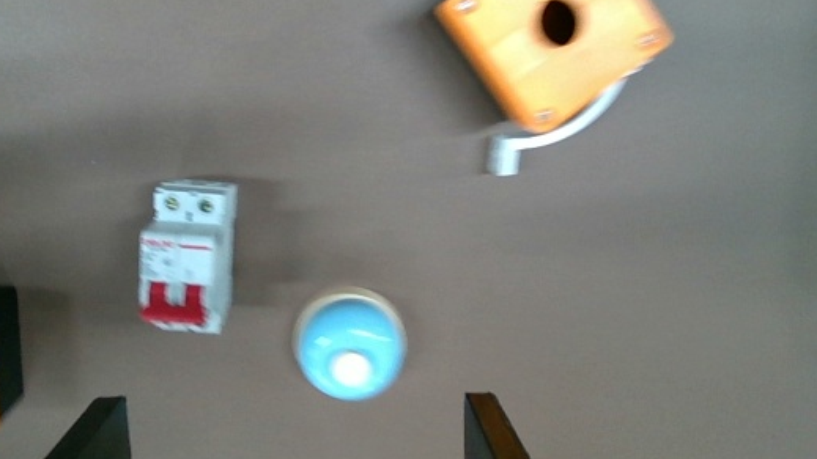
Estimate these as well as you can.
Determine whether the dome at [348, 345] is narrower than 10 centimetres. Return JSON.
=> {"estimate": true}
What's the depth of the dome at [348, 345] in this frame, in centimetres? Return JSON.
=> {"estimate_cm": 33.1}
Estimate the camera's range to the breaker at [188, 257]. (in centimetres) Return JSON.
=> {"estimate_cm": 29.3}
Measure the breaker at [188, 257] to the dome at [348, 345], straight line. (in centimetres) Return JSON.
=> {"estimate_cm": 10.1}
